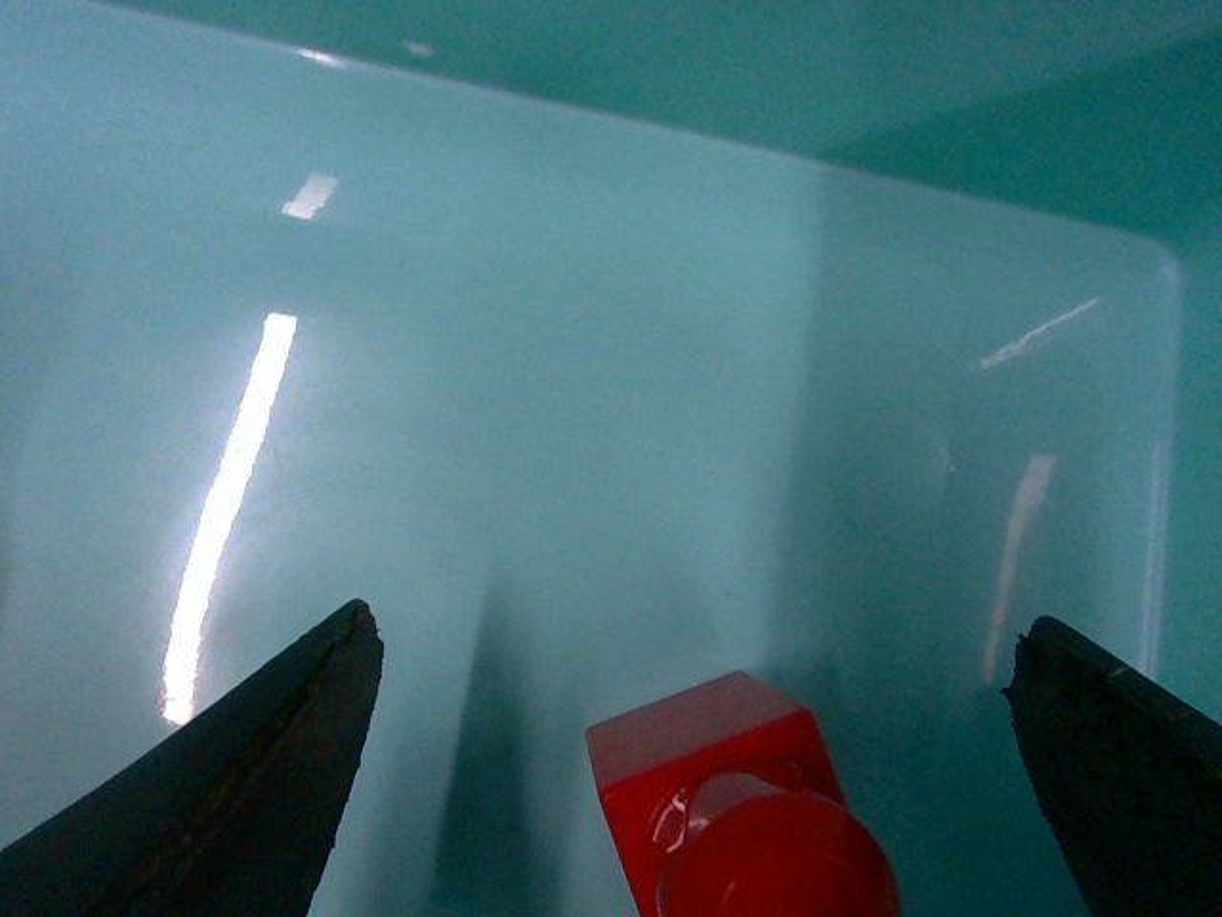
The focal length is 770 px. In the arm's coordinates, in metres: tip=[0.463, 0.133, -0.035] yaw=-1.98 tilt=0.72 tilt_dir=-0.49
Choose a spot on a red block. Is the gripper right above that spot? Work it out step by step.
Red block: at (732, 822)
Spot straight below the gripper: (661, 643)
Gap right in the picture ~ 0.002 m
Gap up in the picture ~ -0.017 m
Picture right, in the arm's axes = (cos(yaw), sin(yaw)) = (cos(-1.98), sin(-1.98)) = (-0.398, -0.917)
Picture up, in the arm's axes = (-sin(yaw), cos(yaw)) = (0.917, -0.398)
Move = gap right * picture right + gap up * picture up = 0.002 * (-0.398, -0.917) + (-0.017) * (0.917, -0.398) = (-0.016, 0.005) m
New position = tip + move = (0.463, 0.133) + (-0.016, 0.005) = (0.447, 0.138) m
Length of the move = sqrt((-0.016)**2 + 0.005**2) = 0.017 m
Lined up (within 0.02 m)? 0.017 < 0.02, so yes
